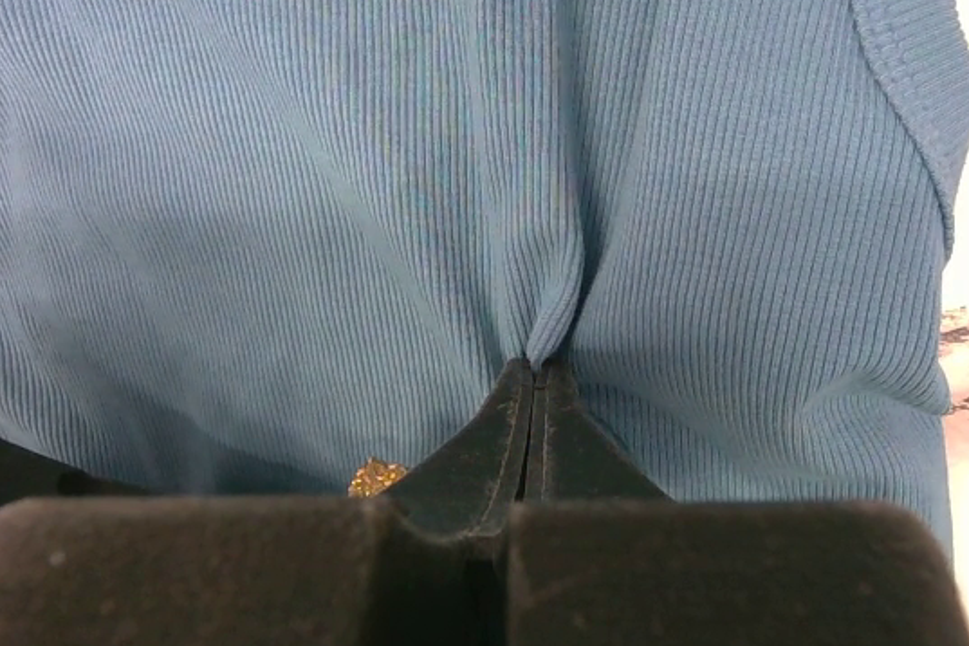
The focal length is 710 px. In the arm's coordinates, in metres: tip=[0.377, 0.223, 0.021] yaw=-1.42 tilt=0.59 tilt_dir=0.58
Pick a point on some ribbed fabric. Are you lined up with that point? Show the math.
Ribbed fabric: pixel (359, 125)
Where the gripper would land: (544, 369)
Gap right in the picture ≈ -0.036 m
Gap up in the picture ≈ 0.052 m
Picture right, in the arm's axes = (cos(yaw), sin(yaw)) = (cos(-1.42), sin(-1.42)) = (0.150, -0.989)
Picture up, in the arm's axes = (-sin(yaw), cos(yaw)) = (0.989, 0.150)
Move = gap right · picture right + gap up · picture up = -0.036 · (0.150, -0.989) + 0.052 · (0.989, 0.150) = (0.046, 0.043) m
New position = tip + move = (0.377, 0.223) + (0.046, 0.043) = (0.423, 0.266) m
Length of the move = √(0.046² + 0.043²) = 0.063 m
Lined up (within 0.02 m)? 0.063 ≥ 0.02, so no
